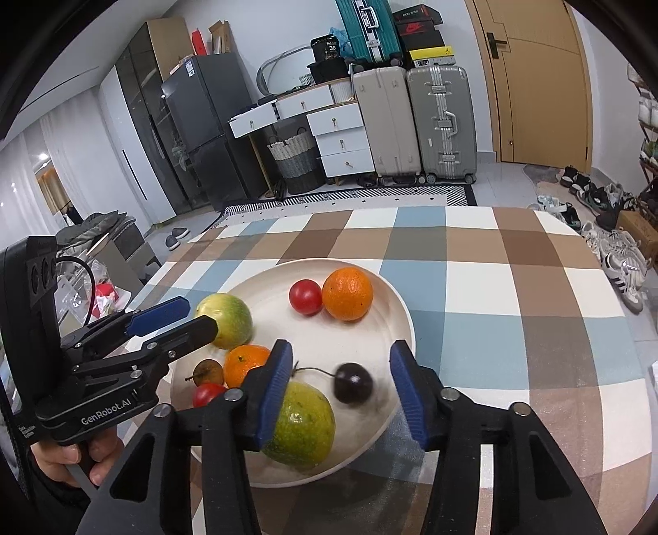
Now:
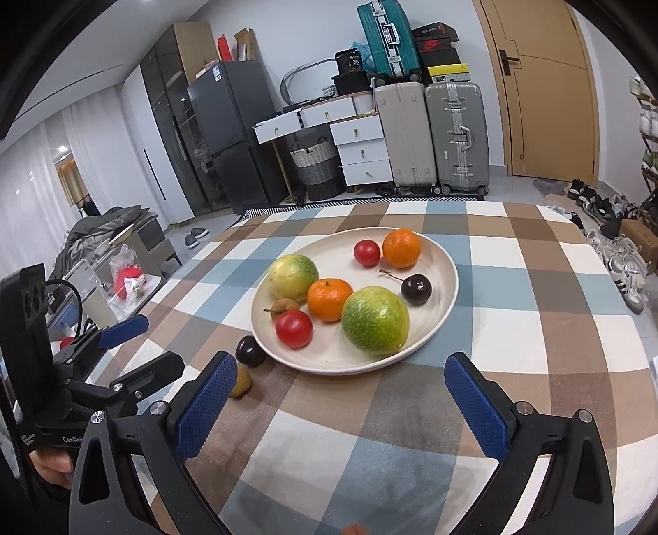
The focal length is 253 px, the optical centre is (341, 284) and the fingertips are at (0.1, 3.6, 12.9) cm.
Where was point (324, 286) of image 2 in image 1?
[238, 361]
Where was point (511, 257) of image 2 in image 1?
[501, 294]
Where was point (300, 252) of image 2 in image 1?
[234, 292]
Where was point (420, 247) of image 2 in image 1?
[373, 292]
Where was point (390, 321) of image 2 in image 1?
[310, 435]
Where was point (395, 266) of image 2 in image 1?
[339, 318]
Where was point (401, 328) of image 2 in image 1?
[325, 441]
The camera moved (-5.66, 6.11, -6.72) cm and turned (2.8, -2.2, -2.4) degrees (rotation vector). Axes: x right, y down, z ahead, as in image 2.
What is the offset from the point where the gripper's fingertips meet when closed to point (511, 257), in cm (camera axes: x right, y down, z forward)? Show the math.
Same point in image 1: (501, 294)
Lens distortion: too large to triangulate
Depth by eye ≈ 26.4 cm
Right of the camera ≈ 21.5 cm
Down from the camera ≈ -3.4 cm
Offset = (right, down, depth) − fingertips = (21.5, -3.4, 26.4) − (0.1, 3.6, 12.9) = (21.4, -7.0, 13.5) cm
Is that point where the fingertips would close? no
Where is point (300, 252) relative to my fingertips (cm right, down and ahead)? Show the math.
Same point in image 1: (234, 292)
Lens distortion: too large to triangulate
Depth by eye ≈ 33.4 cm
Right of the camera = (x − centre x) × depth ÷ focal length = (300 − 341) × 33.4 ÷ 253 = -5.4 cm
Down from the camera = (y − centre y) × depth ÷ focal length = (252 − 284) × 33.4 ÷ 253 = -4.2 cm
Offset = (right, down, depth) − fingertips = (-5.4, -4.2, 33.4) − (0.1, 3.6, 12.9) = (-5.5, -7.8, 20.5) cm
Is that point where the fingertips would close? no
